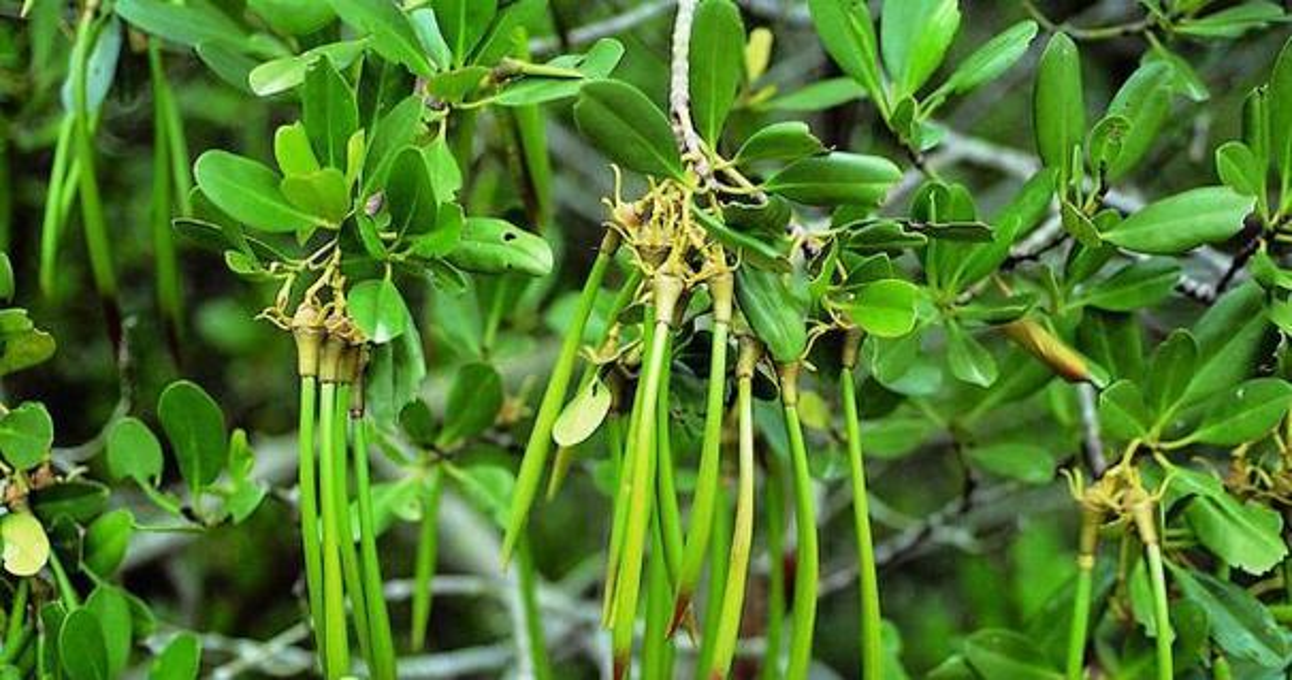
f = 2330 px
Measure the straight-line distance from the green leaf at pixel x=1184, y=222 to the thin stalk at pixel x=708, y=452. (in inches) Roughly is fine. Format: JSON -> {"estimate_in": 12}
Between the surface at x=1022, y=374 and the thin stalk at pixel x=708, y=452, which is further from where the shot was taken? Format: JSON -> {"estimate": "surface at x=1022, y=374"}
Tell me the distance from the viewpoint to the green leaf at pixel x=1184, y=222. (in inches) Roughly is fine. Format: JSON -> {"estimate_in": 45}
Give the depth of the surface at x=736, y=250 relative to the camera. (in inches) Roughly is fine. Format: JSON -> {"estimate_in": 41}
Give me the range from the camera to the surface at x=1269, y=457. (in inches) Roughly is fine. Format: JSON -> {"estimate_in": 48}
What depth does the camera see the surface at x=1276, y=118 at (inches)? Roughly is fine. Format: JSON -> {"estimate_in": 46}
Calculate the distance from the surface at x=736, y=250 to the surface at x=1022, y=374. (in inches) Roughly is fine. Format: JSON -> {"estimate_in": 14}
